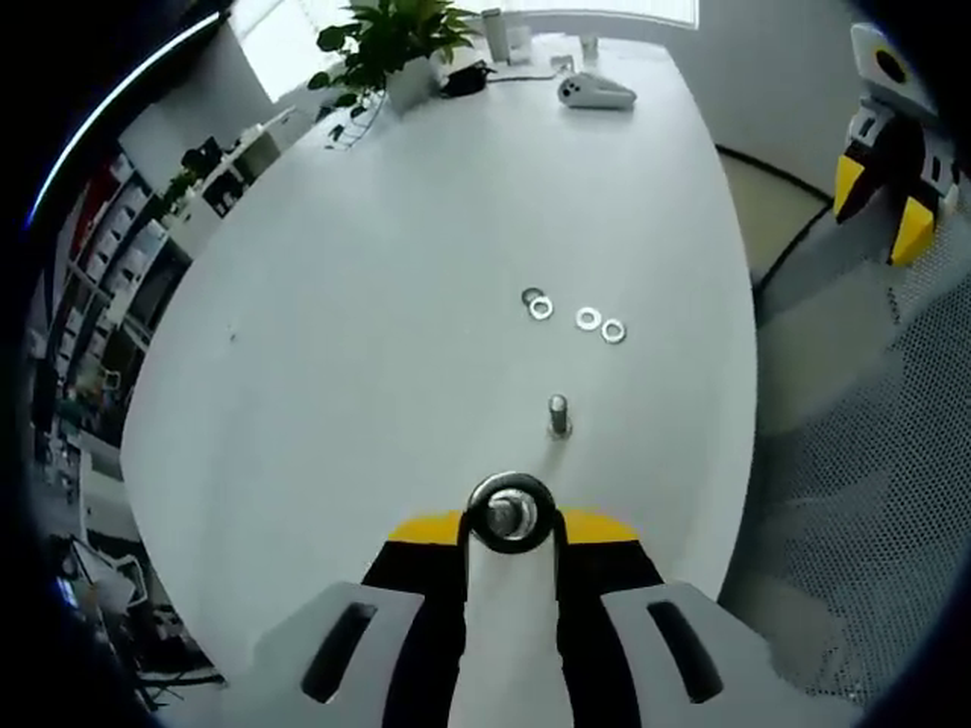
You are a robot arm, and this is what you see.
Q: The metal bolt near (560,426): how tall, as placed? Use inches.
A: 2.5 in
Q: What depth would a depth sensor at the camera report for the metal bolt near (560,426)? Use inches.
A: 7.6 in
